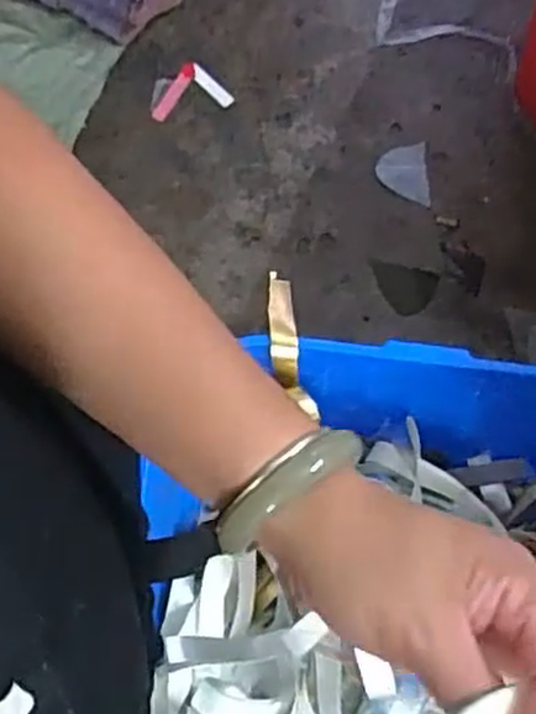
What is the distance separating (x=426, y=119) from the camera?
5.204 feet

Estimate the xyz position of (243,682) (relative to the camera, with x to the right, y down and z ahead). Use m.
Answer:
(-0.023, 0.304, 0.770)

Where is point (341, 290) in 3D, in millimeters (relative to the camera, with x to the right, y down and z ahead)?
(127, -114, 1473)

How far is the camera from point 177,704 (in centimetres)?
77.3

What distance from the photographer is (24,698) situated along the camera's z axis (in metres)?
0.237

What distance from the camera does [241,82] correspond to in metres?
1.621

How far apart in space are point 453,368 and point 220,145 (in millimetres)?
909

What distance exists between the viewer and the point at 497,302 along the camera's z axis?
146.2cm

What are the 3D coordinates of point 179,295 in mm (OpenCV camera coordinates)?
(-36, -24, 335)

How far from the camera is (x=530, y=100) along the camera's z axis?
60.78 inches

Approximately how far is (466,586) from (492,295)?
123.5 cm

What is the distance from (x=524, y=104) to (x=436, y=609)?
4.695 ft

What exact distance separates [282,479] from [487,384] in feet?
1.749

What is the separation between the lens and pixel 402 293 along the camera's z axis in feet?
4.843

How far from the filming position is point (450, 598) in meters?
0.286

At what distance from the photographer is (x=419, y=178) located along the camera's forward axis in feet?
5.150

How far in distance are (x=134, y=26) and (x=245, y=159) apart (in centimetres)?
32.8

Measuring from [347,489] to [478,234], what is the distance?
1278 millimetres
